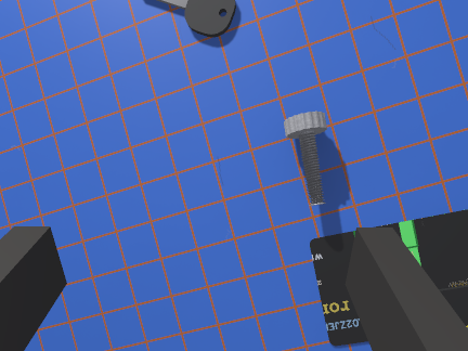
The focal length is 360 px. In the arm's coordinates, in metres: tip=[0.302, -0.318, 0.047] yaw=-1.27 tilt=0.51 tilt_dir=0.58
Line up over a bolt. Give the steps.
Bolt: at (306, 133)
Spot straight below the gripper: (237, 239)
Offset right in the image: about 0.034 m
Offset up in the image: about 0.050 m
Image right, in the arm's axes = (cos(yaw), sin(yaw)) = (cos(-1.27), sin(-1.27)) = (0.296, -0.955)
Image up, in the arm's axes = (-sin(yaw), cos(yaw)) = (0.955, 0.296)
Move = offset right * image right + offset up * image up = 0.034 * (0.296, -0.955) + 0.050 * (0.955, 0.296) = (0.058, -0.018) m
Target = tip + move = (0.302, -0.318) + (0.058, -0.018) = (0.360, -0.336) m
Distance to move = sqrt(0.058^2 + (-0.018)^2) = 0.061 m
Lined up before moving (within 0.02 m)? 0.061 >= 0.02, so no
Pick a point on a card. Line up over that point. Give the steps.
Card: at (446, 257)
Spot straight below the gripper: (237, 239)
Offset right in the image: about 0.099 m
Offset up in the image: about -0.007 m
Image right, in the arm's axes = (cos(yaw), sin(yaw)) = (cos(-1.27), sin(-1.27)) = (0.296, -0.955)
Image up, in the arm's axes = (-sin(yaw), cos(yaw)) = (0.955, 0.296)
Move = offset right * image right + offset up * image up = 0.099 * (0.296, -0.955) + (-0.007) * (0.955, 0.296) = (0.023, -0.097) m
Target = tip + move = (0.302, -0.318) + (0.023, -0.097) = (0.325, -0.415) m
Distance to move = sqrt(0.023^2 + (-0.097)^2) = 0.100 m
Lined up before moving (within 0.02 m)? 0.100 >= 0.02, so no
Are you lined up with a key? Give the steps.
Key: at (198, 5)
Spot straight below the gripper: (237, 239)
Offset right in the image: about -0.019 m
Offset up in the image: about 0.118 m
Image right, in the arm's axes = (cos(yaw), sin(yaw)) = (cos(-1.27), sin(-1.27)) = (0.296, -0.955)
Image up, in the arm's axes = (-sin(yaw), cos(yaw)) = (0.955, 0.296)
Move = offset right * image right + offset up * image up = -0.019 * (0.296, -0.955) + 0.118 * (0.955, 0.296) = (0.107, 0.053) m
Target = tip + move = (0.302, -0.318) + (0.107, 0.053) = (0.409, -0.265) m
Distance to move = sqrt(0.107^2 + 0.053^2) = 0.119 m
Lined up (within 0.02 m)? 0.119 >= 0.02, so no
